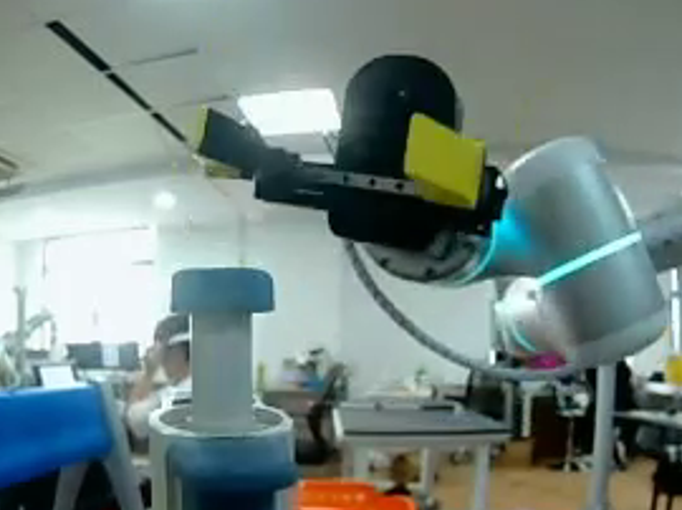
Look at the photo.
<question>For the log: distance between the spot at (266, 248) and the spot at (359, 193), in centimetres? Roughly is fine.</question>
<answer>548</answer>
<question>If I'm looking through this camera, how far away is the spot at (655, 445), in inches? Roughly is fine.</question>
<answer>183</answer>
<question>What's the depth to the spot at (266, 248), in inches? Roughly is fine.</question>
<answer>225</answer>
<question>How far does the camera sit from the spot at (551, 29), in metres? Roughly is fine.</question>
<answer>2.55</answer>
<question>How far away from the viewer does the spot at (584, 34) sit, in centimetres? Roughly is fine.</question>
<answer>254</answer>
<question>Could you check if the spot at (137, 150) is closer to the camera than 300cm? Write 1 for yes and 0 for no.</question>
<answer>0</answer>
